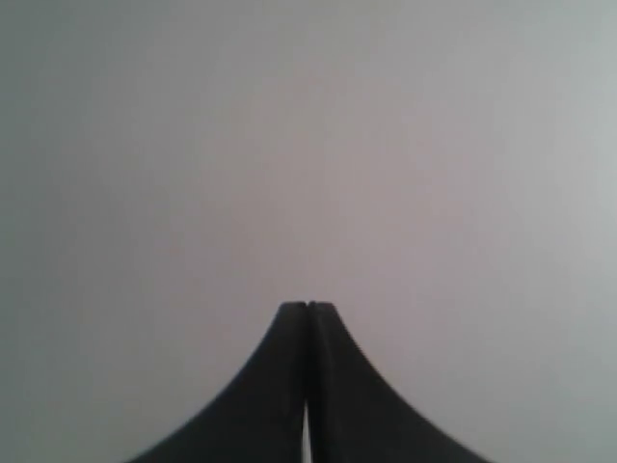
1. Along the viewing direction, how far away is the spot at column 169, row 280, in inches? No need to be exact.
approximately 14 in
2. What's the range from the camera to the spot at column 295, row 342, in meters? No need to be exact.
approximately 0.09 m
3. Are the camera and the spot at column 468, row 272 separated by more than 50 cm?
no
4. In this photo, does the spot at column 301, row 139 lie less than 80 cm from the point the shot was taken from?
yes
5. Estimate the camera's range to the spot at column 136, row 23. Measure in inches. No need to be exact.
approximately 14 in
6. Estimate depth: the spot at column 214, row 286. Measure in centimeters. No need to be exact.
approximately 35 cm
